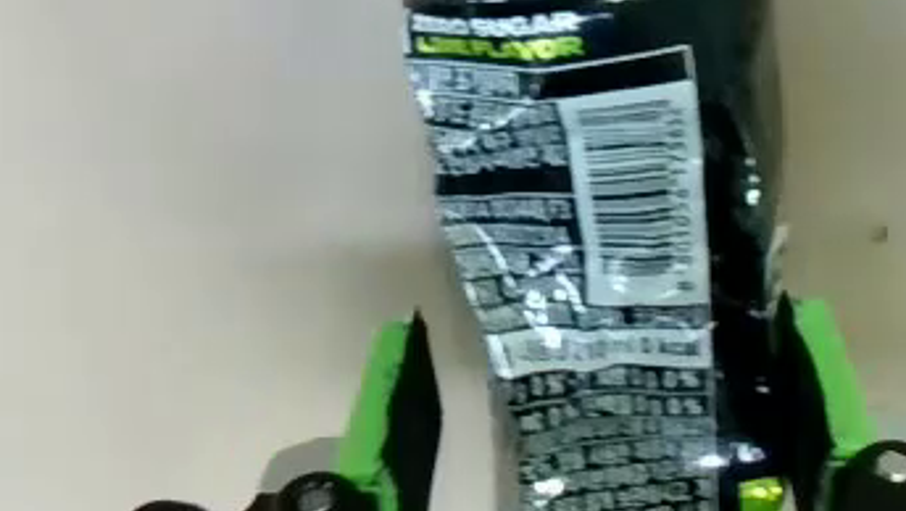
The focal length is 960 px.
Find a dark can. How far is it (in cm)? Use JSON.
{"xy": [599, 96], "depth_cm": 12.4}
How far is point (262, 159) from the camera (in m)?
0.165
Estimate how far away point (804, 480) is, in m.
0.127
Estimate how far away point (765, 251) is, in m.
0.137
